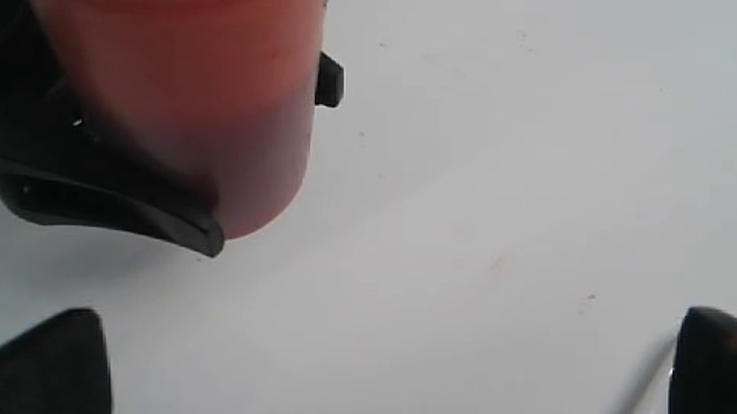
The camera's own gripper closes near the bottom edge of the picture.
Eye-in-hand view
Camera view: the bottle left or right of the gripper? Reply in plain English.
To reach the bottle, the hand has to go left.
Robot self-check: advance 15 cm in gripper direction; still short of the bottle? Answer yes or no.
No.
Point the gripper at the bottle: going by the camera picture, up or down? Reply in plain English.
In image space, the end effector points at the bottle after moving up.
